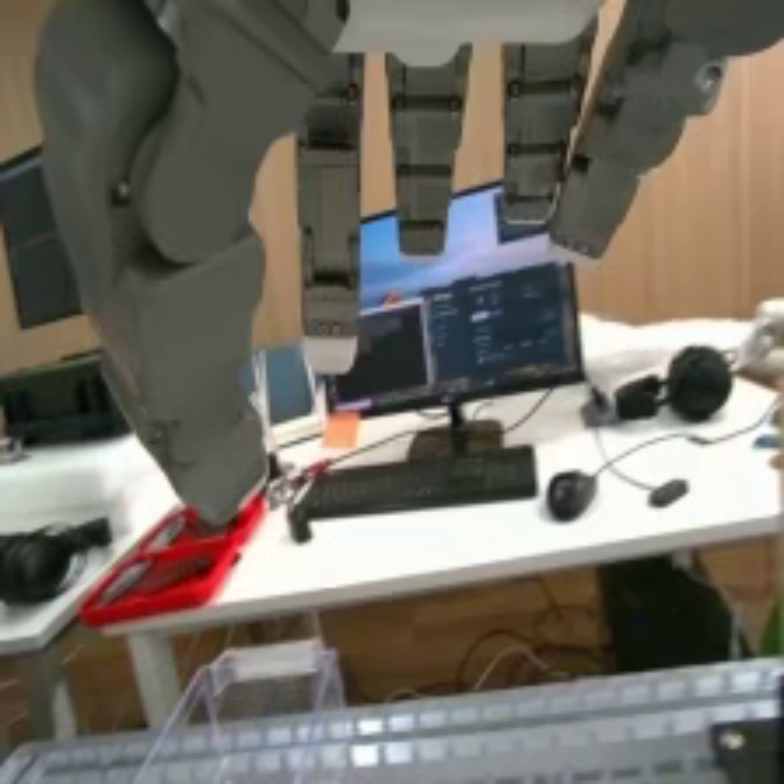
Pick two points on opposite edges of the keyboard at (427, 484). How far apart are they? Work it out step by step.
Real size ≈ 41.9 cm
Edges: (291, 511), (532, 465)
Apparent size = √((532 - 291)² + (511 - 465)²) = 245 px
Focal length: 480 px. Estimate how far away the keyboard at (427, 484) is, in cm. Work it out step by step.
Depth = focal length × real size / apparent size = 480 × 41.9 / 245 = 82.1 cm
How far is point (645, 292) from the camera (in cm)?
235.9
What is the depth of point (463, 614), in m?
1.876
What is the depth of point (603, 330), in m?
1.008
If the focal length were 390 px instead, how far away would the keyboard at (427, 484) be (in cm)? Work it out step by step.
Depth = focal length × real size / apparent size = 390 × 41.9 / 245 = 66.7 cm
